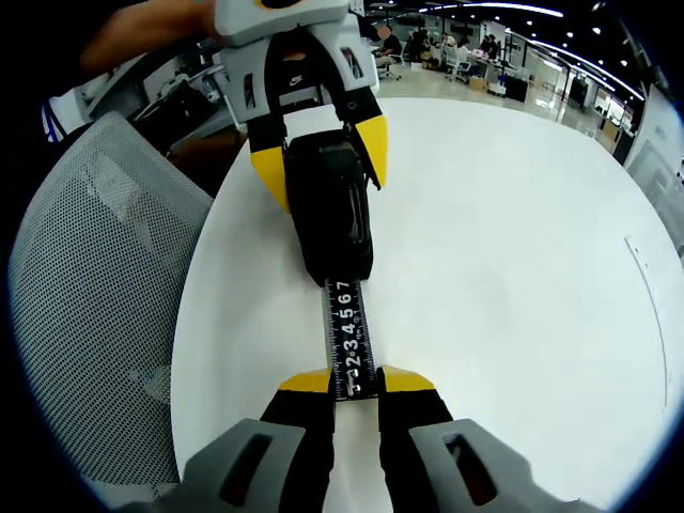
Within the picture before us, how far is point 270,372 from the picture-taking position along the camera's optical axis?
12.9 cm

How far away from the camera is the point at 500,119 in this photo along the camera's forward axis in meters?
0.334

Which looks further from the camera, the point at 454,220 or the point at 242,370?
the point at 454,220

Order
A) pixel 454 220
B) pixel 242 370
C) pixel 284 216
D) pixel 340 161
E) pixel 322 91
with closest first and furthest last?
pixel 340 161
pixel 242 370
pixel 454 220
pixel 284 216
pixel 322 91

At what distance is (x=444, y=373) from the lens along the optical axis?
119 mm

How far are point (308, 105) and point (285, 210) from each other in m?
0.918

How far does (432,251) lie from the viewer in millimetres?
168

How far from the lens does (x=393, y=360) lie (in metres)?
0.128

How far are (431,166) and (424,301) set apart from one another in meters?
0.166

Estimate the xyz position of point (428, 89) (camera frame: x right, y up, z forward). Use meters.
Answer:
(1.214, 2.786, 2.664)

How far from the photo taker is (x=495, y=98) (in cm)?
258.2

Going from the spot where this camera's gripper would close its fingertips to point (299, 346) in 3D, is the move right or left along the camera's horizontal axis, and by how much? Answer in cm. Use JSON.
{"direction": "left", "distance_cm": 3.8}

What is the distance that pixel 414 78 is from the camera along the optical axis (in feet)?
10.194

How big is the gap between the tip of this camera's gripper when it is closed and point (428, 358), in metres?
0.043

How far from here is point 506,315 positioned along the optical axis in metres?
0.132

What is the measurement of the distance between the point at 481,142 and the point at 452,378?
323 millimetres

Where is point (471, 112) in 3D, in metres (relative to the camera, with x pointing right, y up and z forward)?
(0.248, 0.313, 0.342)

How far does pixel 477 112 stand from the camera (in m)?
0.345

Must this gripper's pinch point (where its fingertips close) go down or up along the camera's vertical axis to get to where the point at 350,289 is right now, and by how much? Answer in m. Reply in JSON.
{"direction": "up", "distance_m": 0.046}

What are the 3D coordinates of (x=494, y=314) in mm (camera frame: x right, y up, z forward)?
(100, -35, 134)

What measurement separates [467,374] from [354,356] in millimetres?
73

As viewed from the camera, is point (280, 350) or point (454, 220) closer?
point (280, 350)

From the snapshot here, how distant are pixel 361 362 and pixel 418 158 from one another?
0.756 feet

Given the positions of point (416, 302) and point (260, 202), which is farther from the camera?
point (260, 202)

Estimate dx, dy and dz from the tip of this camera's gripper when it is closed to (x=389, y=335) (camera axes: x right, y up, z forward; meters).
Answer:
(0.020, 0.017, 0.012)

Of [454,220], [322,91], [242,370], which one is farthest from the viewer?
[322,91]

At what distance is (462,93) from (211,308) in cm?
421.9
